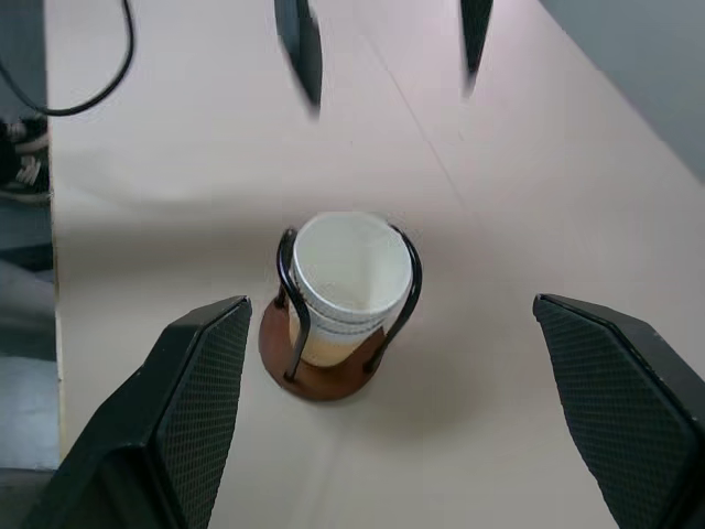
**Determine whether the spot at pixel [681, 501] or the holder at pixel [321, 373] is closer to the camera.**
That's the spot at pixel [681, 501].

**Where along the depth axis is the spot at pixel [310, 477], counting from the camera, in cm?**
Its depth is about 30 cm.

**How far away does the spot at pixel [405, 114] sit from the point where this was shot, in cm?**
Looks like 53 cm.

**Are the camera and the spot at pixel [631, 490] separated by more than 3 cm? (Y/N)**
Y

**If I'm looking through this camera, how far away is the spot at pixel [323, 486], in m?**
Looks like 0.30 m.

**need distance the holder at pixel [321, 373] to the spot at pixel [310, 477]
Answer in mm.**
Straight line: 73 mm.

